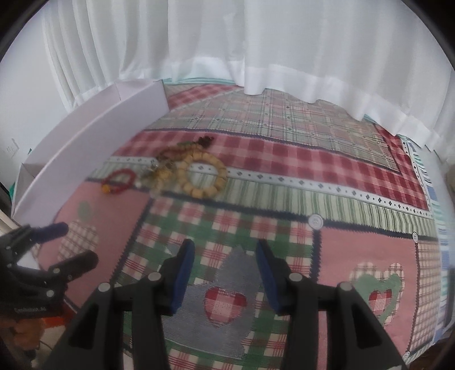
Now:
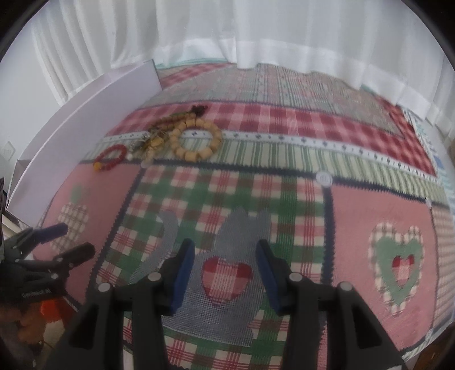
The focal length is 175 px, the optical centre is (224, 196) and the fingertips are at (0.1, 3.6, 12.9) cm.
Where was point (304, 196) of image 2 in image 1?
[296, 238]
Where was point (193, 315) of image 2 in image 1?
[196, 333]
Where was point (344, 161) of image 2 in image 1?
[336, 204]
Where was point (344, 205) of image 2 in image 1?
[331, 247]
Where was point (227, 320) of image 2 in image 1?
[224, 338]
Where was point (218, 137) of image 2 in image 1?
[222, 175]
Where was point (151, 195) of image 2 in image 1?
[160, 227]
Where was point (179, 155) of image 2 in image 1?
[186, 190]
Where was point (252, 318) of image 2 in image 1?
[245, 337]
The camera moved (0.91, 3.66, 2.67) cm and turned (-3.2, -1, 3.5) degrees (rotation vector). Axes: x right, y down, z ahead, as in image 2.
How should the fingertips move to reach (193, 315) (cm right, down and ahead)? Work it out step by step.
In image 1: (196, 333)
Lens distortion: large, but it has little effect on this depth
Without the rotation = (196, 333) rotated by (3.2, 1, -3.5) degrees = (208, 319)
Disparity in x = 208 - 193 = 15 px
Pixels from centre = 208 - 224 = -16 px
Depth = (focal length * move right - pixels from centre * move ahead) / disparity = (175 * 0.91 - (-16) * 2.67) / 15 = (159.25 - (-42.72)) / 15 = 201.97 / 15 = 13.5 cm
Right of the camera: about -2.9 cm
Down from the camera: about 11.2 cm
From the fingertips = (right, down, depth) - fingertips = (-2.9, 11.2, 13.5) - (0.1, 3.6, 12.9) = (-3.0, 7.6, 0.6) cm
Would the fingertips close on that exact spot? no
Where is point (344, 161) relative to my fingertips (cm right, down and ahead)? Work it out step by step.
In image 1: (336, 204)
Lens distortion: too large to triangulate
Depth: about 19.8 cm
Right of the camera: about 16.7 cm
Down from the camera: about -4.9 cm
From the fingertips = (right, down, depth) - fingertips = (16.7, -4.9, 19.8) - (0.1, 3.6, 12.9) = (16.6, -8.5, 6.9) cm
Would the fingertips close on that exact spot? no
